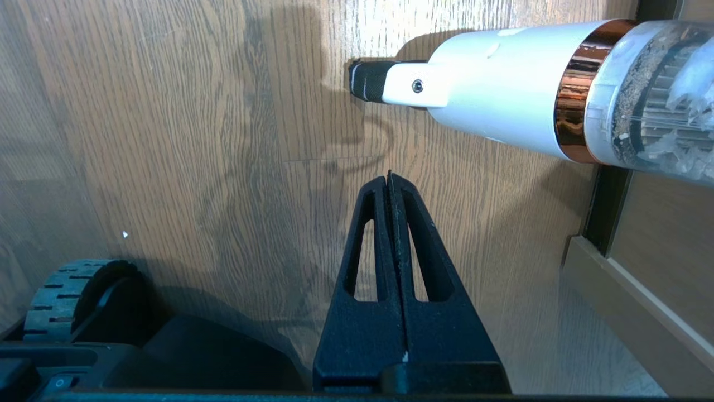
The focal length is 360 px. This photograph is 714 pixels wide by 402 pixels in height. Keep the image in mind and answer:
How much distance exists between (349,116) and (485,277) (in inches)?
11.23

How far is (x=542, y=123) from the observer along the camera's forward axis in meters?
0.191

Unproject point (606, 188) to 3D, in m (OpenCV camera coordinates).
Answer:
(0.292, -0.014, 0.409)

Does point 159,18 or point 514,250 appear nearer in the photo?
point 159,18

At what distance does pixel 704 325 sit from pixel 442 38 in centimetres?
34.9

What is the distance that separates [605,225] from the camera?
0.410m

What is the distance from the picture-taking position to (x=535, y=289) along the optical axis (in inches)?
19.61

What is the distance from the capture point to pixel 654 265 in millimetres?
341

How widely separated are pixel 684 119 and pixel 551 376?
57.3 cm

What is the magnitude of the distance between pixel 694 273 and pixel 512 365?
1.097 ft

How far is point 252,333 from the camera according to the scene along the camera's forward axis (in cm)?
52.4

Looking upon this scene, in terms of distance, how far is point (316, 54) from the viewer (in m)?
0.373

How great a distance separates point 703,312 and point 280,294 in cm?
44.8

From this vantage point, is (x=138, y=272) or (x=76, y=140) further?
(x=138, y=272)

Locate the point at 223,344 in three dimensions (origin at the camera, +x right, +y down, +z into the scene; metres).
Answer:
(-0.164, 0.178, 0.437)

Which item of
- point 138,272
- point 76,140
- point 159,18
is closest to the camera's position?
point 159,18

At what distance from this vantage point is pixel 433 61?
0.270m

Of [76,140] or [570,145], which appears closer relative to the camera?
[570,145]

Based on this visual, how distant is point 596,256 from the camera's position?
41.6 cm

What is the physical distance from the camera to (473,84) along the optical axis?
232mm

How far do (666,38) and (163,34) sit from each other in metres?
0.407

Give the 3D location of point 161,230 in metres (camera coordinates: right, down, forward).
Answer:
(-0.251, 0.039, 0.457)

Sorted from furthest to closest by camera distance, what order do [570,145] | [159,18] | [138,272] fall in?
1. [138,272]
2. [159,18]
3. [570,145]
